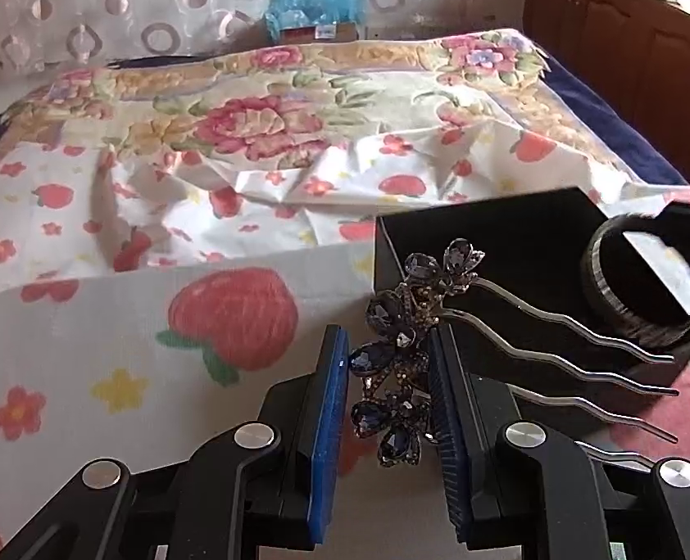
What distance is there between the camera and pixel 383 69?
1204 mm

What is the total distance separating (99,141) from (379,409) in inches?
40.00

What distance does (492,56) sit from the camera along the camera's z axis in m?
1.232

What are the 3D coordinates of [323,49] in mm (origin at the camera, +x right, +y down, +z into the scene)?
(-67, -616, 1257)

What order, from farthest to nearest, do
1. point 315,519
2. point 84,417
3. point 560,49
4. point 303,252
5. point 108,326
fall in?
point 560,49 → point 303,252 → point 108,326 → point 84,417 → point 315,519

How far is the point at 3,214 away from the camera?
27.31 inches

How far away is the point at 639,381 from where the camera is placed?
0.196 meters

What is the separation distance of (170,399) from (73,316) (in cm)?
9.5

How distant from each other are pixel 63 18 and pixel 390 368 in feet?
6.957

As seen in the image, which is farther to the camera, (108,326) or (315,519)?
(108,326)

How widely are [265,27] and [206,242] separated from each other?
1480mm

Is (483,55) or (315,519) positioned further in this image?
(483,55)

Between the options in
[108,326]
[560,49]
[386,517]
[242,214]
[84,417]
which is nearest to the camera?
[386,517]

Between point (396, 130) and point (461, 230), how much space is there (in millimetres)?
777

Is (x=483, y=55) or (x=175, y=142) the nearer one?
(x=175, y=142)

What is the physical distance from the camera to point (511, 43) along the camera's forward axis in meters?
1.252

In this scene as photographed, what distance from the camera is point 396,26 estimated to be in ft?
6.287

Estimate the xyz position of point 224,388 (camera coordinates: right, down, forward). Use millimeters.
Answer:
(-63, 57, 253)

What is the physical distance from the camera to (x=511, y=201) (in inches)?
10.55

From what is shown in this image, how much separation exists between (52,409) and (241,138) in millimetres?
820

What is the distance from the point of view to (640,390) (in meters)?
0.204

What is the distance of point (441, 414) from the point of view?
0.095 m

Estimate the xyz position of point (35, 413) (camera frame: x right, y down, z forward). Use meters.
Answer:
(-0.171, 0.079, 0.234)
